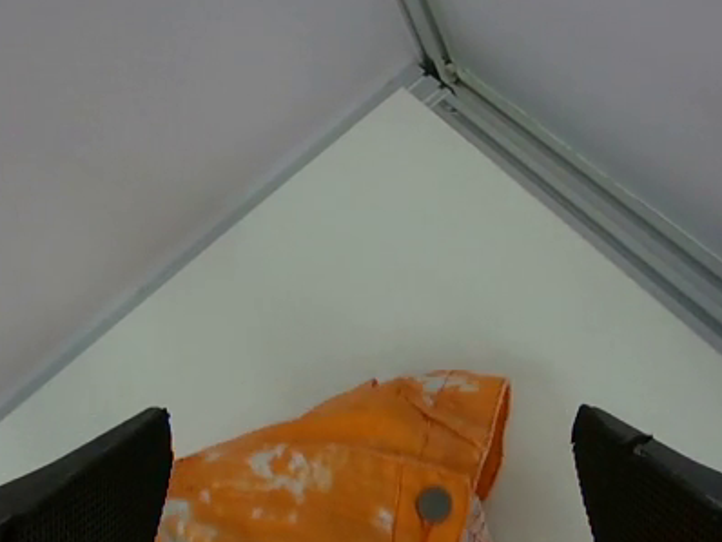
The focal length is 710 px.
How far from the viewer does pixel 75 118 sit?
0.638 m

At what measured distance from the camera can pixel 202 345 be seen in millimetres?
681

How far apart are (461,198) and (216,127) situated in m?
0.254

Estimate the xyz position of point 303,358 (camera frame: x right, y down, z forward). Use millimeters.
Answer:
(-50, 77, 626)

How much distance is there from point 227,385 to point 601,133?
39.2cm

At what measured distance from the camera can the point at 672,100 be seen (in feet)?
1.566

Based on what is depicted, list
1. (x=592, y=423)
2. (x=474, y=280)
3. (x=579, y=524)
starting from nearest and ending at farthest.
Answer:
1. (x=592, y=423)
2. (x=579, y=524)
3. (x=474, y=280)

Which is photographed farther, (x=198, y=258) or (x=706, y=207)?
(x=198, y=258)

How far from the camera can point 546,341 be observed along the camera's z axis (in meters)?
0.543

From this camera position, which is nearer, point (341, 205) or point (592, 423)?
point (592, 423)

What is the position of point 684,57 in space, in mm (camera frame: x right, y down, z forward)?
(197, -130, 436)

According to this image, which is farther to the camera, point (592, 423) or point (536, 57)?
point (536, 57)

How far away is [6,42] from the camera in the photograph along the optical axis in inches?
22.70

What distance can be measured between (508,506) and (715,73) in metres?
0.309

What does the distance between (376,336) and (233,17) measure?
31.6 cm

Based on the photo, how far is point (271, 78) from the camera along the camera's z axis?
0.715m

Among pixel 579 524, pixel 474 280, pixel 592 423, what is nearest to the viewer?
pixel 592 423

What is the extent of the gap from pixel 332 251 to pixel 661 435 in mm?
336

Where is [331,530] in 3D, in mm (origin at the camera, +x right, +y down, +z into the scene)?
(-15, 133, 355)

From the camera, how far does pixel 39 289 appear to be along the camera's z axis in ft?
2.346

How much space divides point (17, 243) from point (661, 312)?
22.47 inches

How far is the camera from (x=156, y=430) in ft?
0.460

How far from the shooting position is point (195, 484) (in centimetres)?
37.3
